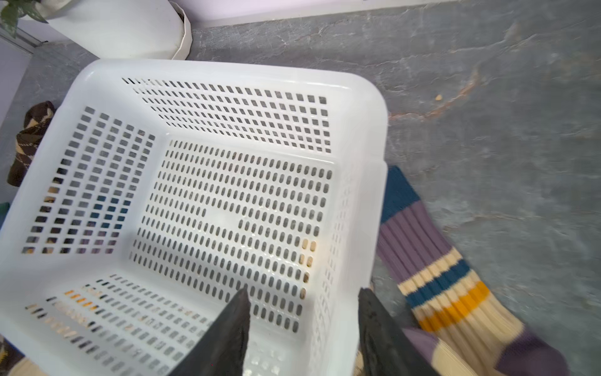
Question: If the gripper moves 50 centimetres in the direction it points, is it still short of the white basket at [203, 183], or not?
Answer: no

Question: The white basket sideways from the fingers: how far (centimeters)? Use signs: + is right.
Answer: -13.5

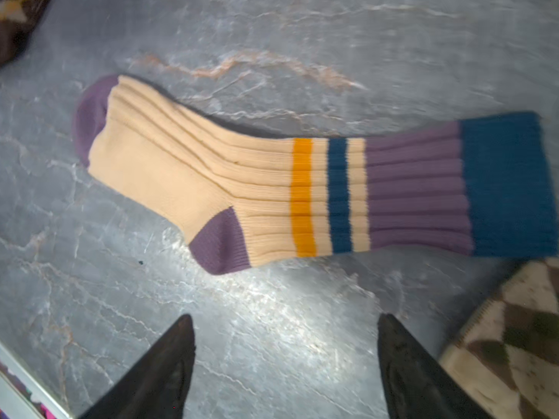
Question: The tan argyle sock at [548, 356] sideways from the fingers: how far (centimeters)? Use signs: + is right.
Answer: 13.6

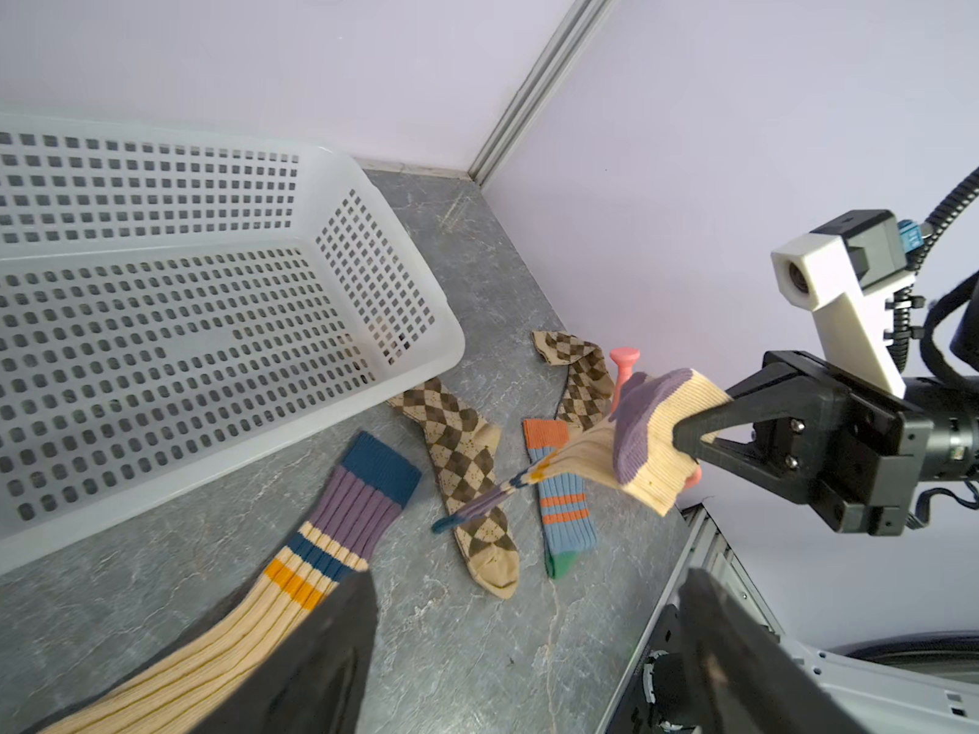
Question: The basket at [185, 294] sideways from the fingers: how far (centimeters)? Use signs: + is right.
Answer: -29.7

